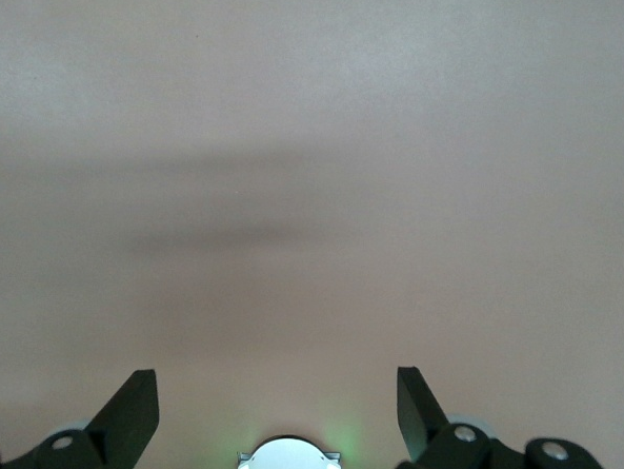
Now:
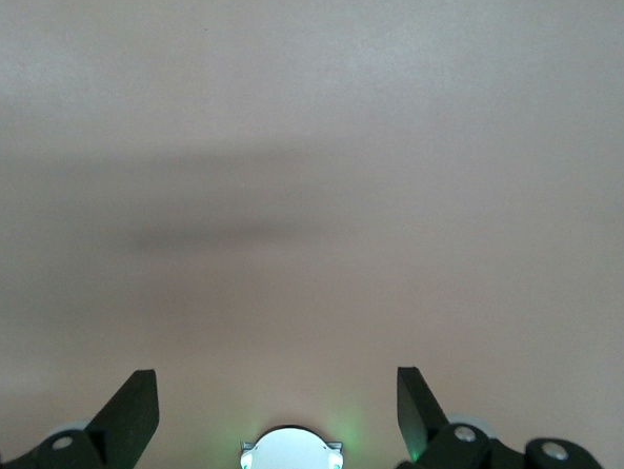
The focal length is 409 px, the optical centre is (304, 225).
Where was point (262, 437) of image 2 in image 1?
[259, 448]
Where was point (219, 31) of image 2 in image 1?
[210, 37]
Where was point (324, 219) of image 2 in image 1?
[319, 226]
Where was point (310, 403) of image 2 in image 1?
[308, 412]
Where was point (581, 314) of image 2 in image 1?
[582, 320]
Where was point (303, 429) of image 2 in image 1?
[301, 439]
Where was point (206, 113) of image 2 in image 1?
[198, 120]
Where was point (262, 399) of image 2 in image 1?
[259, 409]
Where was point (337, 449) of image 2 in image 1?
[335, 459]
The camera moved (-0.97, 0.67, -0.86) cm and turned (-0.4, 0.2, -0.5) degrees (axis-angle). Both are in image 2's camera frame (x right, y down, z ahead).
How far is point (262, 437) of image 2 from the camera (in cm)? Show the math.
Match in image 1: (259, 448)
Lens distortion: small
Corrected for the turn = (259, 448) rotated by (0.4, -0.2, 0.5) degrees = (256, 444)
Parallax in y = 444 − 437 = 7 px, too small to triangulate
Depth by eye ≈ 73.7 cm
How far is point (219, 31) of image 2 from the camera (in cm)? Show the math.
Match in image 1: (210, 37)
Lens distortion: small
Corrected for the turn = (210, 37) rotated by (0.4, -0.2, 0.5) degrees = (210, 33)
Parallax in x = 210 − 219 = -9 px, too small to triangulate
Depth by eye ≈ 54.9 cm
